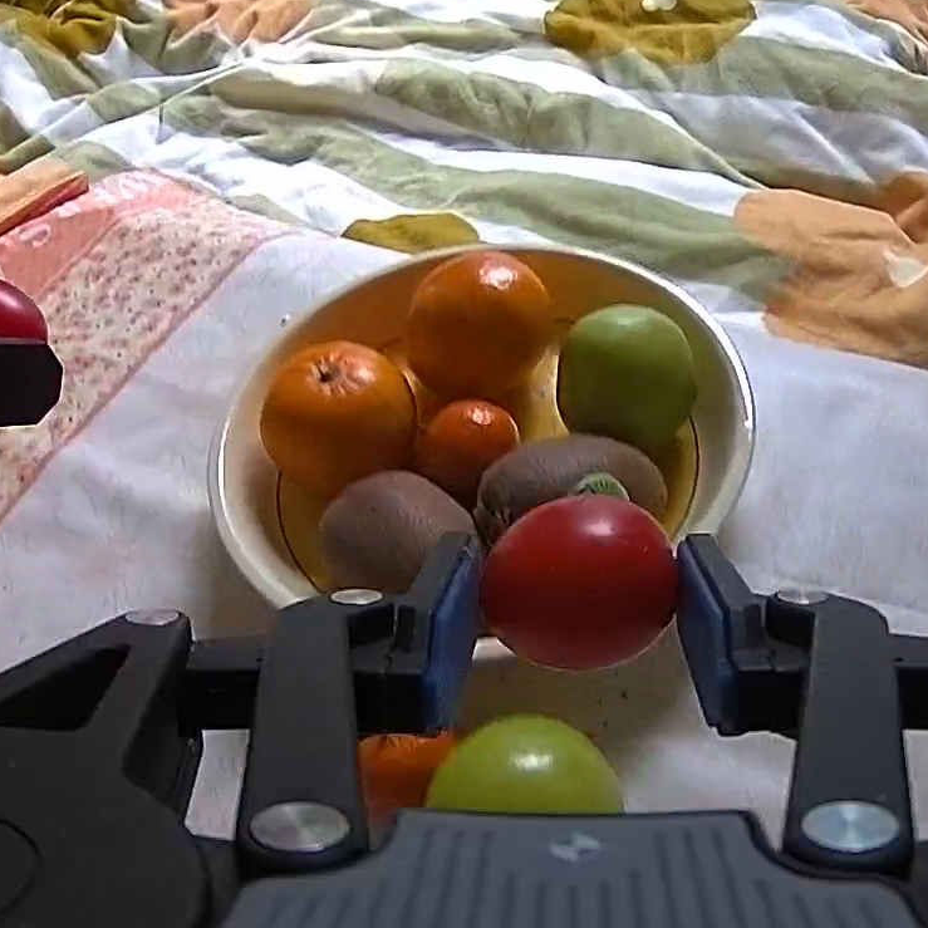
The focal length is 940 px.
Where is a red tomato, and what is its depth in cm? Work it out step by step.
Position in the image: (582, 579)
Edge pixels: (579, 496), (579, 668)
Apparent size = 668 - 496 = 172 px
Actual size ≈ 2.6 cm
Distance from the camera = focal length × actual size / apparent size = 940 × 2.6 / 172 = 14.2 cm
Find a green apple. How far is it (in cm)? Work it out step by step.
Position in the image: (623, 363)
Edge pixels: (560, 354), (696, 395)
Apparent size = √((696 - 560)² + (395 - 354)²) = 142 px
Actual size ≈ 5.0 cm
Distance from the camera = focal length × actual size / apparent size = 940 × 5.0 / 142 = 33.1 cm
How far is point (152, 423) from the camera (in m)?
0.391
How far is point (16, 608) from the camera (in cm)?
31.8
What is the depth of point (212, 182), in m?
0.918
